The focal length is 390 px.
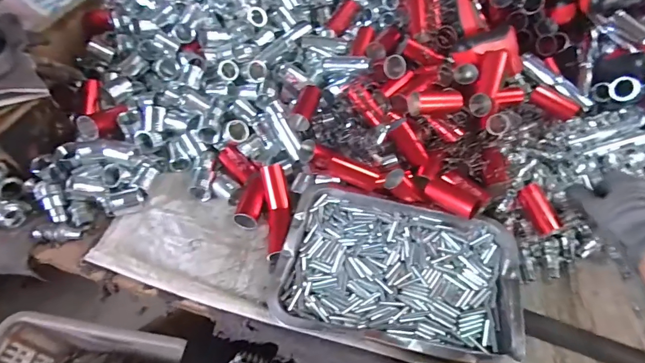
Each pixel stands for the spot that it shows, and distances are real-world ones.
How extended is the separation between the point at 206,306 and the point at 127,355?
599mm

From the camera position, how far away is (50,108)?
50.7 cm

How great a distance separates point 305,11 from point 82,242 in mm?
474

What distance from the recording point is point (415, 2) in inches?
22.91

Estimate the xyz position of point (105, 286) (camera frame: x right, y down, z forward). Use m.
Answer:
(-0.240, 0.117, 0.436)

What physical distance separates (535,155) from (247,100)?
40.9cm

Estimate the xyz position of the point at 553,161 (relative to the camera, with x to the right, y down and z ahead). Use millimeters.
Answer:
(326, -28, 540)

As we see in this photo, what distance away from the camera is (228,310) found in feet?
1.353

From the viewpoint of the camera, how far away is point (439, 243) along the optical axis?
0.466 meters

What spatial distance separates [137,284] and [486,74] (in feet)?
1.648

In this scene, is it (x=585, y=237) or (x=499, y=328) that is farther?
(x=585, y=237)

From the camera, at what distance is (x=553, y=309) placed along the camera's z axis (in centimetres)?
42.7

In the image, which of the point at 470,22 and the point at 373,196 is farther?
the point at 470,22

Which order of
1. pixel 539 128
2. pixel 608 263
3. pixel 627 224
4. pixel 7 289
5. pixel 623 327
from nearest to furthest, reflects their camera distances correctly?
1. pixel 627 224
2. pixel 623 327
3. pixel 608 263
4. pixel 539 128
5. pixel 7 289

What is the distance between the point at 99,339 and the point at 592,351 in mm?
792

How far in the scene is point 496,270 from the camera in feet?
1.432

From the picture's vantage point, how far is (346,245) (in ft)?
1.486

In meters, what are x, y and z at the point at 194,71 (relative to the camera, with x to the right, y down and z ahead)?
(-0.177, -0.152, 0.546)

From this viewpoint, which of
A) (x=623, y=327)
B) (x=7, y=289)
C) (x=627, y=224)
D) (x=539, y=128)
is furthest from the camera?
(x=7, y=289)

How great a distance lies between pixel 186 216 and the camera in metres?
0.489

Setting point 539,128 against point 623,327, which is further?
point 539,128

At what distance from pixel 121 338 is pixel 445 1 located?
817mm

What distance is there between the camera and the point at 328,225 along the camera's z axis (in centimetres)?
46.6
